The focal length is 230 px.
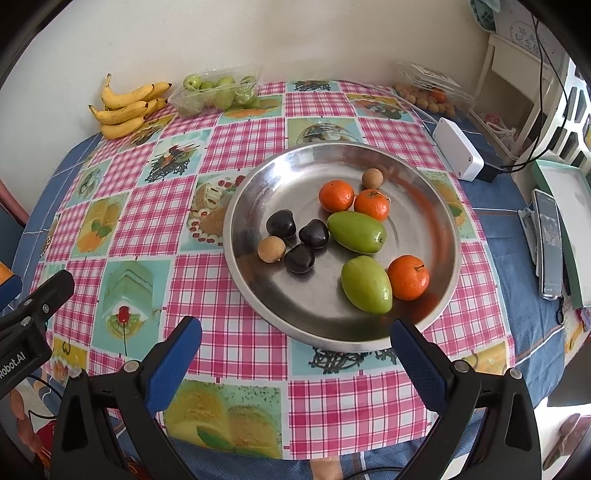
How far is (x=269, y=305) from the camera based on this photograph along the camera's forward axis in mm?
177

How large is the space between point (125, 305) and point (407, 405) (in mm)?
303

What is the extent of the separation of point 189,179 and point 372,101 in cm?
37.0

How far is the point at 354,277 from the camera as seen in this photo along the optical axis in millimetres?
177

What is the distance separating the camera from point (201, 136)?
0.33 meters

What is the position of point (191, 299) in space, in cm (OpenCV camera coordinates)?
(-10.2, 4.5, 20.4)

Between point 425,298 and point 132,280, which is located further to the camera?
point 132,280

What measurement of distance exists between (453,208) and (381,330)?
7.72 inches

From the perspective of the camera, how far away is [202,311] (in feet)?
0.65

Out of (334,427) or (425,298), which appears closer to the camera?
(334,427)

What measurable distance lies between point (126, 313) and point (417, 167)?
16.38 inches

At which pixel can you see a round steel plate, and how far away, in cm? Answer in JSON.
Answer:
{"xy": [255, 184], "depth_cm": 23.2}

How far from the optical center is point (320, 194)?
0.749ft

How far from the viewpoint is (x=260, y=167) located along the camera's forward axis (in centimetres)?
23.3

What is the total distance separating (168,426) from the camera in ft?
0.46

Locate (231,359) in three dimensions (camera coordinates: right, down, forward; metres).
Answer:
(-0.055, 0.093, 0.177)

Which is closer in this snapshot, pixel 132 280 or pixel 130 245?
pixel 132 280

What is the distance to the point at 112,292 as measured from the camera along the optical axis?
207 mm
